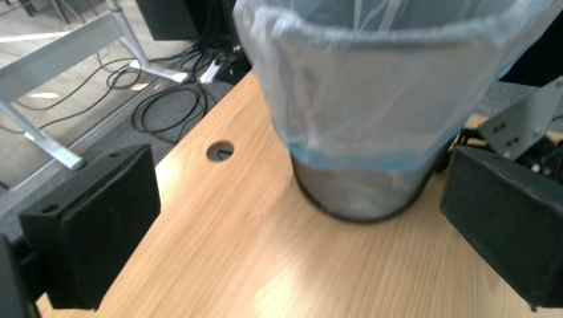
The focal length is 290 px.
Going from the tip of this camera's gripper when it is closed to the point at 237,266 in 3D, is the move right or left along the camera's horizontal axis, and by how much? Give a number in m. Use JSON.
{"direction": "left", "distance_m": 0.066}

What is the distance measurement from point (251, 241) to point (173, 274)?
108 millimetres

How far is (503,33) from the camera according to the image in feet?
0.560

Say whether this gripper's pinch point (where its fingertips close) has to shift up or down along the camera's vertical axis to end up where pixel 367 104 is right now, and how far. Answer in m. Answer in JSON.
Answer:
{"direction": "up", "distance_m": 0.048}

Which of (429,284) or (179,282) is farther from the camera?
(179,282)

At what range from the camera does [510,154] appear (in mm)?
292

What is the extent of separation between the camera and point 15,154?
155.4cm

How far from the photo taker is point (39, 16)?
119.17 inches

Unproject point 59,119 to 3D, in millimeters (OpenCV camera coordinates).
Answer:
(-1328, -232, 1711)

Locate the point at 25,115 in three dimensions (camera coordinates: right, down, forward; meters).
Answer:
(-1.586, -0.266, 1.778)

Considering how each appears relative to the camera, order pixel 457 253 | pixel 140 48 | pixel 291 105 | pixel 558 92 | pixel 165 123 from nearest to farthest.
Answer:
pixel 291 105 < pixel 558 92 < pixel 457 253 < pixel 165 123 < pixel 140 48

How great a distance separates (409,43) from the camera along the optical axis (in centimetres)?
17.3

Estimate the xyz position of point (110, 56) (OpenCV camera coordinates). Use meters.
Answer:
(-1.270, -0.769, 2.141)

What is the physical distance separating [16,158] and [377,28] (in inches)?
76.54

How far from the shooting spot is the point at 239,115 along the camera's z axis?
55.7cm

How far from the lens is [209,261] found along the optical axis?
37.5 centimetres

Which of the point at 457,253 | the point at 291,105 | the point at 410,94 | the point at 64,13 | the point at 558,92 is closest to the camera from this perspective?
the point at 410,94

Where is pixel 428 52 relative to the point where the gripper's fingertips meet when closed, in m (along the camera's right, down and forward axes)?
(0.080, -0.072, 0.063)

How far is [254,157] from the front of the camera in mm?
485

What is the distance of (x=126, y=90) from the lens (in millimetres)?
1818

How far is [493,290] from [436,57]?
0.286m

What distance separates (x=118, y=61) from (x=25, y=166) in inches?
37.99

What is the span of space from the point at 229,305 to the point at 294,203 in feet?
0.515

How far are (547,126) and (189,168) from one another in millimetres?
465

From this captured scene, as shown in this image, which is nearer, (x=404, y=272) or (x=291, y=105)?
(x=291, y=105)

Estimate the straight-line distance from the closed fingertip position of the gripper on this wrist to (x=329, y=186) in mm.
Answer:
236

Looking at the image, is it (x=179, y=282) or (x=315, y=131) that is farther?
(x=179, y=282)
